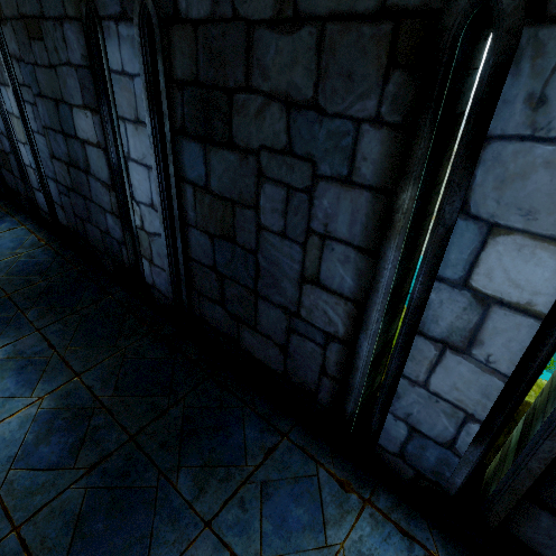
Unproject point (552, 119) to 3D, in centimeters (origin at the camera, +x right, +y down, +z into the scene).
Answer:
(124, -73, 167)

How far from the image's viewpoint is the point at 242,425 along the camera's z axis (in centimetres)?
379

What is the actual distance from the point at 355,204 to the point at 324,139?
49 cm

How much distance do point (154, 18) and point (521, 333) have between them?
11.7 ft

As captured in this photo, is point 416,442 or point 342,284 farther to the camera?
point 416,442

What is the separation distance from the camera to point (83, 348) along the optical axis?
449 centimetres

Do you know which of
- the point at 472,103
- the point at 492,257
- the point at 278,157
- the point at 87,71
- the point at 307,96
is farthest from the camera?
the point at 87,71

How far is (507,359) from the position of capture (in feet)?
7.53

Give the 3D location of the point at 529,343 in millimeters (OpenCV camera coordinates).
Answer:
(1435, 369, 2157)

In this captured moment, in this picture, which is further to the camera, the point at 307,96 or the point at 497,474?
the point at 497,474

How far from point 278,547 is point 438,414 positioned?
1.65m

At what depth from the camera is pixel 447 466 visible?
9.77 ft

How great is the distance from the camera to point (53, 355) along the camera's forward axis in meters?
4.35

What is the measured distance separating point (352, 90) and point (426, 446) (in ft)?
8.98

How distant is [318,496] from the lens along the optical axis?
3.30m

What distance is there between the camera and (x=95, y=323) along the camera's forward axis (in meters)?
4.87

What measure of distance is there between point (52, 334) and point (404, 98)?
16.0 feet

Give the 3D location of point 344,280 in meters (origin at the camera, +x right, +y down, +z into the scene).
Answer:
(0.51, 0.02, 2.82)

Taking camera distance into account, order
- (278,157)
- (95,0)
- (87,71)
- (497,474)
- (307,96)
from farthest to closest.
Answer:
1. (87,71)
2. (95,0)
3. (497,474)
4. (278,157)
5. (307,96)

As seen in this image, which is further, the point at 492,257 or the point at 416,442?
the point at 416,442

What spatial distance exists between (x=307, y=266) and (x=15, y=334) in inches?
163

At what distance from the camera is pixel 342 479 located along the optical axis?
135 inches

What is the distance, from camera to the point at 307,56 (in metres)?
2.23
